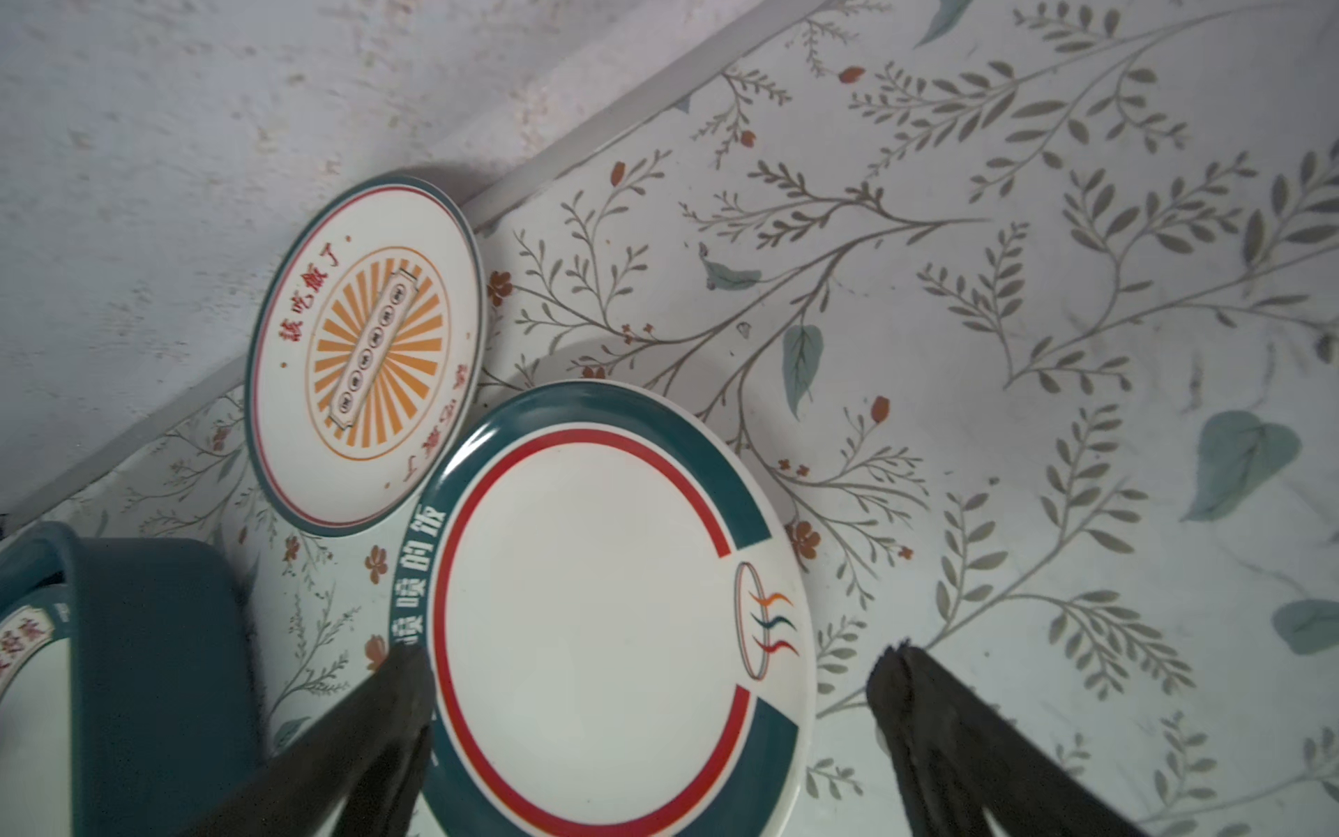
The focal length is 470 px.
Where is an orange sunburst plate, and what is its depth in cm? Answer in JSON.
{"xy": [369, 348], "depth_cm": 25.9}
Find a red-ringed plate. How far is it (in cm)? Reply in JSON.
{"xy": [595, 601], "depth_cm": 18.7}
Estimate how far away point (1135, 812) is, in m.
0.122
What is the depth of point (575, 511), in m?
0.195
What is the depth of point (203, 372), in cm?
36.1
